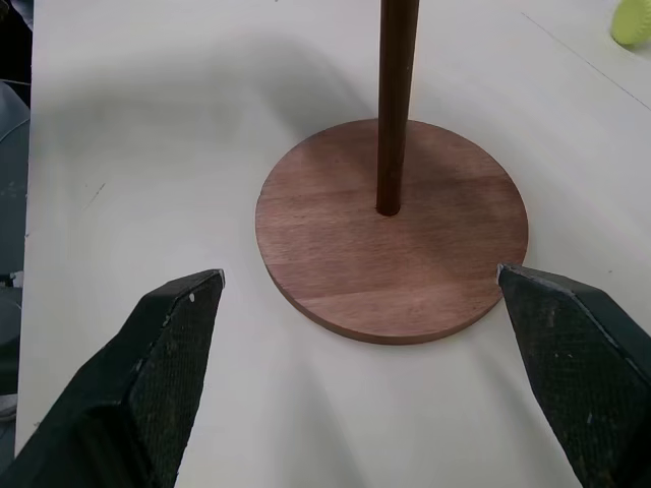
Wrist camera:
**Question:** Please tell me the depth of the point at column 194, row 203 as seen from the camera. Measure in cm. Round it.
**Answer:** 24

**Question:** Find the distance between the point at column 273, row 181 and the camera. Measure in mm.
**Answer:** 226

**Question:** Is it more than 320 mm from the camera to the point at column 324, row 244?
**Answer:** no

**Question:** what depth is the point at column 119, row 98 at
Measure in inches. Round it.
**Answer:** 12

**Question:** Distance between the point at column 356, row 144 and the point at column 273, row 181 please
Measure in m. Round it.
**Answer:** 0.05

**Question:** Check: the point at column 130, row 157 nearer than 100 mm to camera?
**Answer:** no

